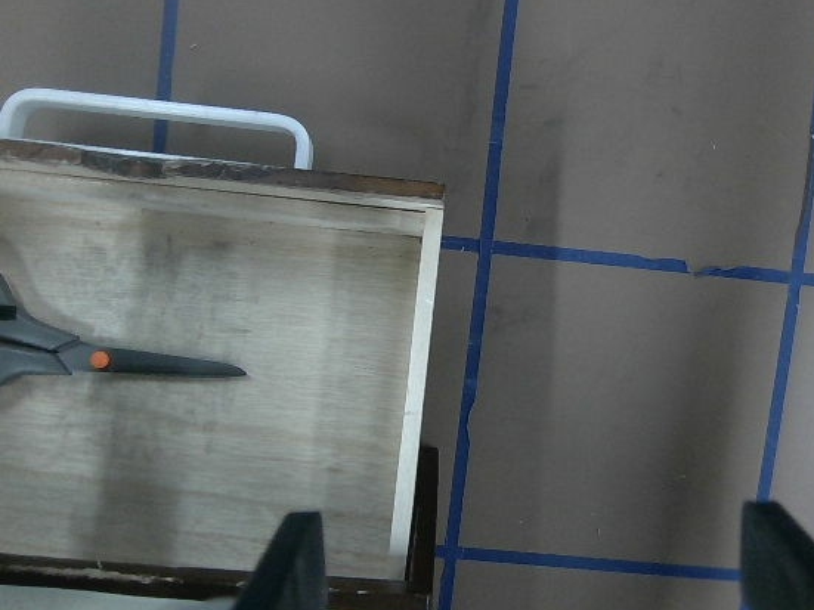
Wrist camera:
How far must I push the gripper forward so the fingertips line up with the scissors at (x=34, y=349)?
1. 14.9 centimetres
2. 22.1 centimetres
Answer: 2.
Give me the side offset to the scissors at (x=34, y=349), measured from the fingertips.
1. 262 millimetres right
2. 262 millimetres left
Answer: 2.
